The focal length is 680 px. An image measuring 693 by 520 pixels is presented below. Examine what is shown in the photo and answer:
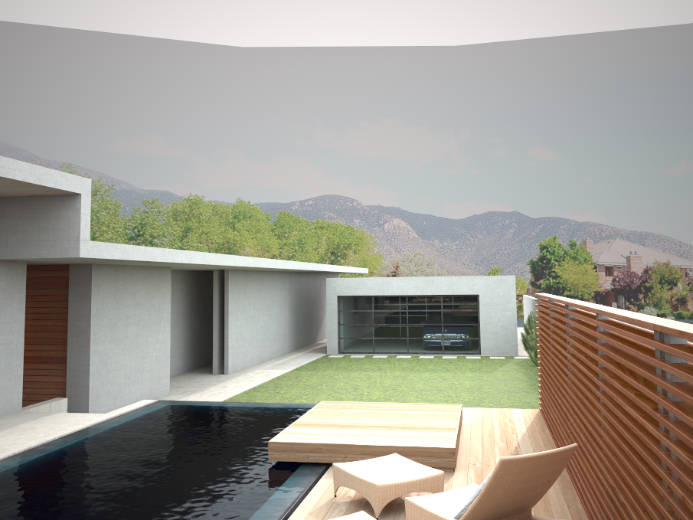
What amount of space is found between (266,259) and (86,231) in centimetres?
847

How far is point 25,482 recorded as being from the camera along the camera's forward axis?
6955 millimetres

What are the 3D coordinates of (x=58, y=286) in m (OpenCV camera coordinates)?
(-5.55, 0.50, 13.09)

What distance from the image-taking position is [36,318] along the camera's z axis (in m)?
13.2

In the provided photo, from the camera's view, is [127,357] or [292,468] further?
[127,357]

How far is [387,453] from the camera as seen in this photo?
7.22 m

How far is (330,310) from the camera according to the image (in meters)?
25.1

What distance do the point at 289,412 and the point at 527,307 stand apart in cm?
2555

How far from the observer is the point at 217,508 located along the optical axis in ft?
20.0

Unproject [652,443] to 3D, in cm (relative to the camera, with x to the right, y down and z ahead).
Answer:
(151, 90, 341)

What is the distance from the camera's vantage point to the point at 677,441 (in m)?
3.09

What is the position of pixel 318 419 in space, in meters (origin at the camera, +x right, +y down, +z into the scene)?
(-0.35, 1.99, 8.63)

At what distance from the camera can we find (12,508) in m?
6.12

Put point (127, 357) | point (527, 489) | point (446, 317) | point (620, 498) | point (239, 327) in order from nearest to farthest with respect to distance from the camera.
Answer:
point (620, 498), point (527, 489), point (127, 357), point (239, 327), point (446, 317)

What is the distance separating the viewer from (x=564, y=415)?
282 inches

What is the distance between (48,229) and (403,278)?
16.1m

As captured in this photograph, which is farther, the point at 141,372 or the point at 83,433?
the point at 141,372

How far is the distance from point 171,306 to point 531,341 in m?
10.7

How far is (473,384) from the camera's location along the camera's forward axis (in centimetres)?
1722

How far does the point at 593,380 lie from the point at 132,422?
6.94 metres

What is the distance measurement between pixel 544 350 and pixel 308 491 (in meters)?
4.34

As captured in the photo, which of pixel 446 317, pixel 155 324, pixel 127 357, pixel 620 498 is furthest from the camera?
pixel 446 317
